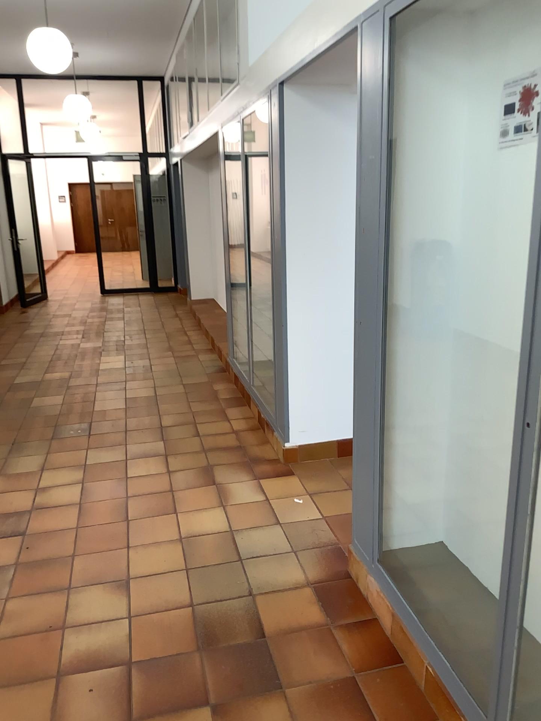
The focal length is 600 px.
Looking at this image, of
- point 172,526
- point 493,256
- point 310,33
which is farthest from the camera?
point 172,526

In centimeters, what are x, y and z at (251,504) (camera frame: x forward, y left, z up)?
(317, 10, -80)

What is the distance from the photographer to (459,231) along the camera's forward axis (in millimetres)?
2262

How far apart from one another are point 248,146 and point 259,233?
606mm

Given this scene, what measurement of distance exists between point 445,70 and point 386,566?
6.21 feet

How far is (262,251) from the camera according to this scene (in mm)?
4219

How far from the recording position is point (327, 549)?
275 cm

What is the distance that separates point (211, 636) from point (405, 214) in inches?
67.7

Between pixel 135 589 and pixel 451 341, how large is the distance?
5.42 ft

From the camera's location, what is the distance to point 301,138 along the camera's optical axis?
10.8 feet

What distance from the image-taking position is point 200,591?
2.47 meters

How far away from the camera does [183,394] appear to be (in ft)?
15.9

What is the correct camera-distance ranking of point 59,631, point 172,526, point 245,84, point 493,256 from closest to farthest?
point 493,256 < point 59,631 < point 172,526 < point 245,84

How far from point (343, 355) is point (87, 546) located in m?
1.75

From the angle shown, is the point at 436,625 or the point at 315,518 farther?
the point at 315,518

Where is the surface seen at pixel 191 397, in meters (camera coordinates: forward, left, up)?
(4.79, 0.62, -0.36)

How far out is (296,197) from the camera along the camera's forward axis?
3.36 metres

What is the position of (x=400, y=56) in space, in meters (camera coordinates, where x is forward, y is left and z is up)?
(2.08, -0.45, 1.03)

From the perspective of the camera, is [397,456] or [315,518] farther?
[315,518]

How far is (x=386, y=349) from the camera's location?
2336mm

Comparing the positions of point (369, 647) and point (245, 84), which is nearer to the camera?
point (369, 647)

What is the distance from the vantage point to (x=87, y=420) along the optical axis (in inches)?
172

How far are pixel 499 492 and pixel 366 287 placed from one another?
859mm
